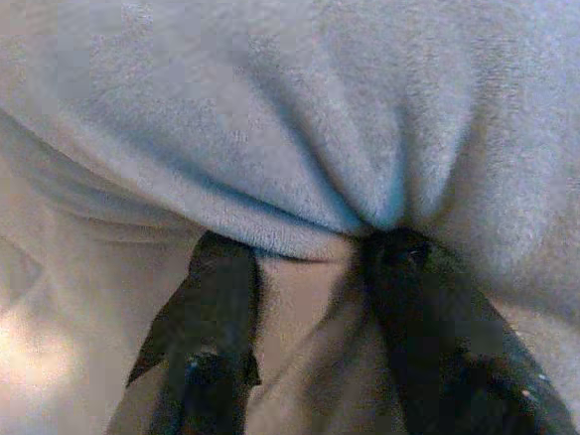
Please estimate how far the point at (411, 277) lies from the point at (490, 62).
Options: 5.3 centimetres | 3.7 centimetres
3.7 centimetres
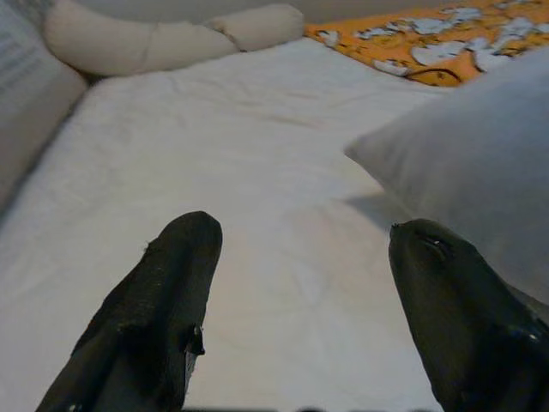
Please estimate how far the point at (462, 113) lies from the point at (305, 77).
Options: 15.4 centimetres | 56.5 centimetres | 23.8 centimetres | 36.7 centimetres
56.5 centimetres
